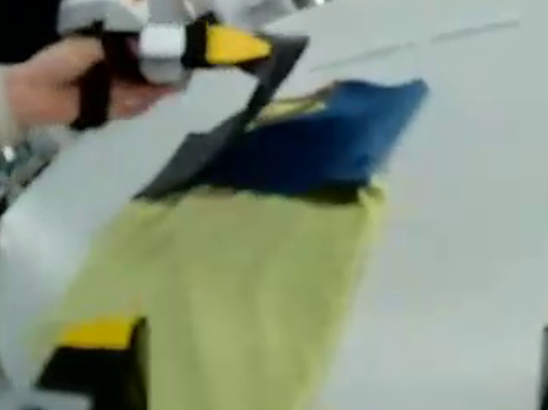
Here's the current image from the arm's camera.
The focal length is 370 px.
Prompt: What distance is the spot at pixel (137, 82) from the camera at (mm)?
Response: It's about 272 millimetres away.

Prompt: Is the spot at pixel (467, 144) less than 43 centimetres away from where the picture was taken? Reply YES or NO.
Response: YES.

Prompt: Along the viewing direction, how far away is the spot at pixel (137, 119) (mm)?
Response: It's 998 millimetres away.

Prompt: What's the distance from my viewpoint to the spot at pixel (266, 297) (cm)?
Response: Maybe 23.0 centimetres.

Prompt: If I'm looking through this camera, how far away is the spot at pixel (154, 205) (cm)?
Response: Roughly 41.6 centimetres from the viewpoint.

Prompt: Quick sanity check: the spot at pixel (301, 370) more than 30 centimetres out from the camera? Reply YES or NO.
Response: NO.

